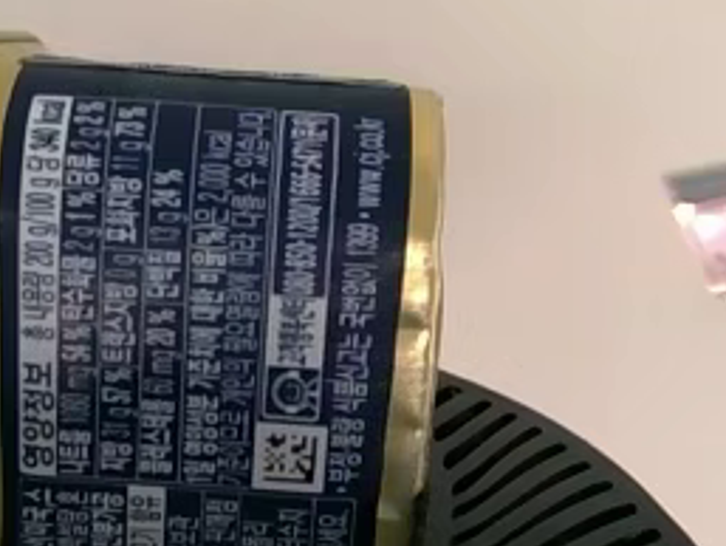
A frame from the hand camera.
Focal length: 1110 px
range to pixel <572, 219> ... 443 millimeters
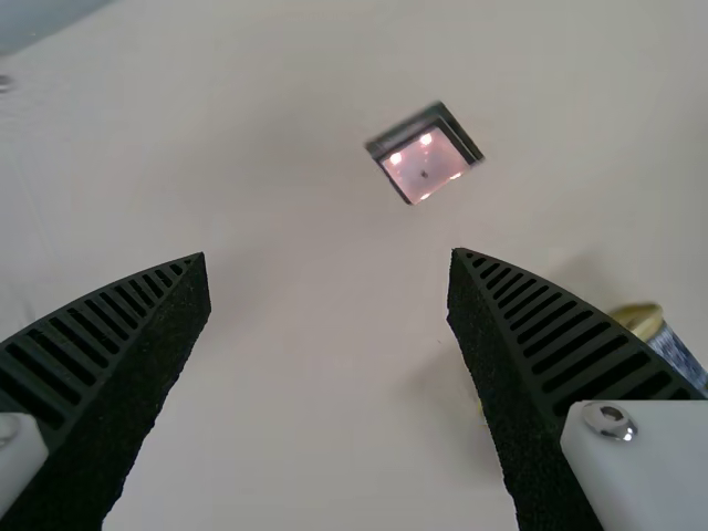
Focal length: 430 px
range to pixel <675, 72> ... 300 millimeters
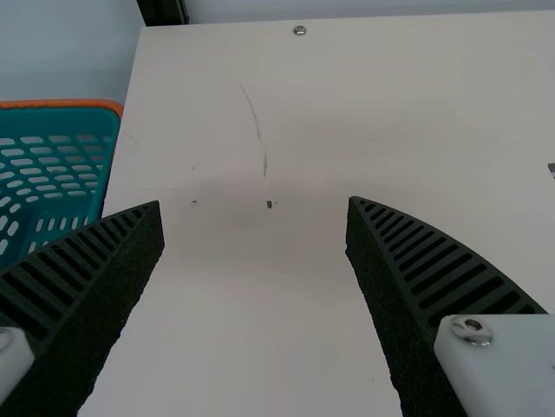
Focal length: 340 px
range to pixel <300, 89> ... 318 millimeters
